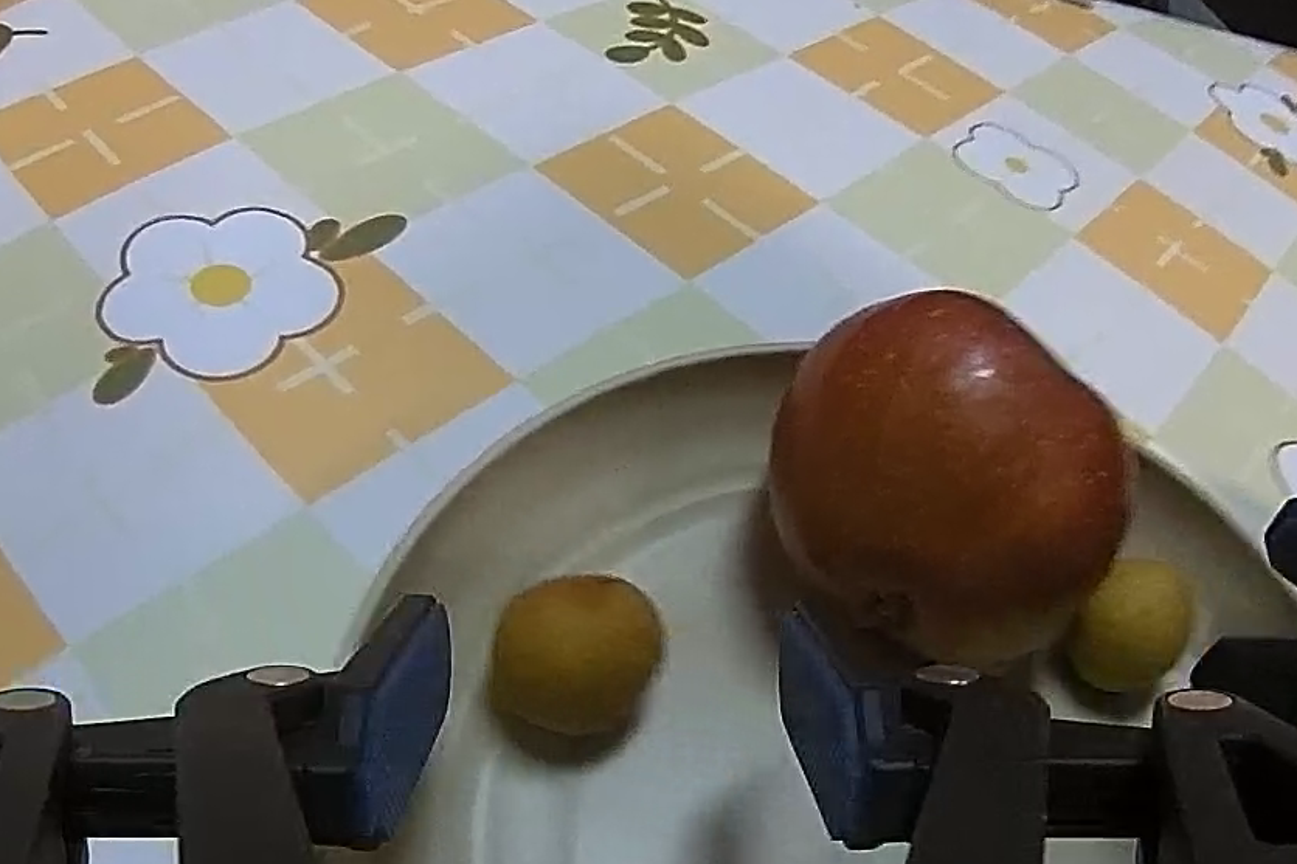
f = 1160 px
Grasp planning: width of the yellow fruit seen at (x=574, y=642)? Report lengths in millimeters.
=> roughly 26 mm
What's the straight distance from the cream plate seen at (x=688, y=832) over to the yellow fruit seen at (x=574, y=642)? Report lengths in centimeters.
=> roughly 4.0 cm
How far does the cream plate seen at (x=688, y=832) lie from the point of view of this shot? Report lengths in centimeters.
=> roughly 18.0 cm
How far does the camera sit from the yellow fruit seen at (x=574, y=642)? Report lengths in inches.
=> roughly 6.8 in
